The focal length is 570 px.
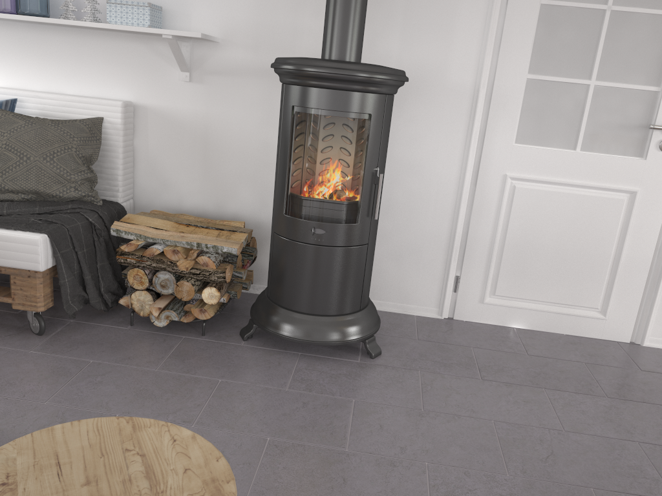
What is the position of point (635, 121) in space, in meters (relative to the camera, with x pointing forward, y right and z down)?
(2.61, 1.39, -0.58)

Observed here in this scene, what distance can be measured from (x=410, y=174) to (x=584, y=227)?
87cm

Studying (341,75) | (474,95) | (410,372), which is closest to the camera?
(341,75)

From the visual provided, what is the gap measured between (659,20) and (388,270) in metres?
1.64

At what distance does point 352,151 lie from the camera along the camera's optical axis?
86.5 inches

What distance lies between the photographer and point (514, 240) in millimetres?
2800

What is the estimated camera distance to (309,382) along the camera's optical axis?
2.20 m

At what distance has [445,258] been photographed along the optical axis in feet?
9.39

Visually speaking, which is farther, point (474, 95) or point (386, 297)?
point (386, 297)

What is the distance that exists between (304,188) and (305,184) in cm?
2

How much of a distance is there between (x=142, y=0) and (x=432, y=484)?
2.42 meters

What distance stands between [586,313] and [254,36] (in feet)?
6.91

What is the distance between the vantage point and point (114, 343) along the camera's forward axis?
2334 millimetres

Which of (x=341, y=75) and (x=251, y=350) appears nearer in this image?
(x=341, y=75)

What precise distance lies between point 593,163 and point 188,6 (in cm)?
202

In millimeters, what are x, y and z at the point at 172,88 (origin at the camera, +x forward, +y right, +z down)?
(2786, -771, -778)

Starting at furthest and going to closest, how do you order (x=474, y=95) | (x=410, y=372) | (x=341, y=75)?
1. (x=474, y=95)
2. (x=410, y=372)
3. (x=341, y=75)

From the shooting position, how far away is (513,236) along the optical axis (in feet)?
9.17

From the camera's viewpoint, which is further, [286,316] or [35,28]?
[35,28]

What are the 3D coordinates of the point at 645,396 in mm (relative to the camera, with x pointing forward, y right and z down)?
(2353, 1291, 609)

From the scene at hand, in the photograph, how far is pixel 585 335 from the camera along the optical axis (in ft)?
9.49

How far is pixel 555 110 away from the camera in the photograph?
2638 mm

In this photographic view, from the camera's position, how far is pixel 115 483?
0.92 metres
